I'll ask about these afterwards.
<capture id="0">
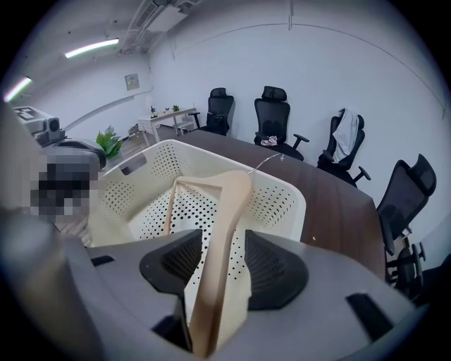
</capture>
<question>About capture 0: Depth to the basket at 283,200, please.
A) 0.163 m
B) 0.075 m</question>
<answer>A</answer>
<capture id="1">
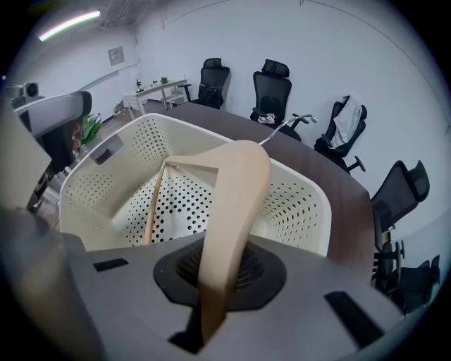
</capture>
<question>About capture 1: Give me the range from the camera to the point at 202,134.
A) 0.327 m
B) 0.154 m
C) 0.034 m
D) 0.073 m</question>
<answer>B</answer>
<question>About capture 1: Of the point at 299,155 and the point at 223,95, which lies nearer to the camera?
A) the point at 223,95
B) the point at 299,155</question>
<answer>B</answer>
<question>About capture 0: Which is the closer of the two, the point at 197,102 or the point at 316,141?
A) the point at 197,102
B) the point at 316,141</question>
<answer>B</answer>
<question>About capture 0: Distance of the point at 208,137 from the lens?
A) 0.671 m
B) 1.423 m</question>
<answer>A</answer>
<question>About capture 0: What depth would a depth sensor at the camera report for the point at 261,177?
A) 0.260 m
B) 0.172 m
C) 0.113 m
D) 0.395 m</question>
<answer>B</answer>
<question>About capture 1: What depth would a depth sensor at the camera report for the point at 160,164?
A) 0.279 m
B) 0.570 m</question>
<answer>A</answer>
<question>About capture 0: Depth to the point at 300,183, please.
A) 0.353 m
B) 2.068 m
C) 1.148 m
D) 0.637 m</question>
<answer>A</answer>
